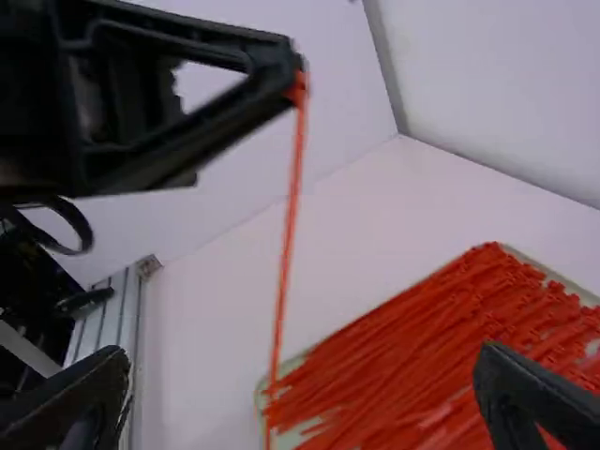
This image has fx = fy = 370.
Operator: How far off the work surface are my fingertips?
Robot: 11.7 inches
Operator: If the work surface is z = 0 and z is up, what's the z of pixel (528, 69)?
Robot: 6.4 inches
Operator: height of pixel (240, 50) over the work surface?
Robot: 14.3 inches
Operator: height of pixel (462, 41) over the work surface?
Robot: 7.9 inches
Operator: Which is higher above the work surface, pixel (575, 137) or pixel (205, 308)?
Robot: pixel (575, 137)
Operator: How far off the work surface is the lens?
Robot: 14.8 inches
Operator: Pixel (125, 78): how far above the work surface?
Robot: 14.6 inches
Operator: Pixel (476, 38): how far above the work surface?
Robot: 8.0 inches
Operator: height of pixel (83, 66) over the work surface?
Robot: 14.9 inches
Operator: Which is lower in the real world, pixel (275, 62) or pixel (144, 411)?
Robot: pixel (144, 411)
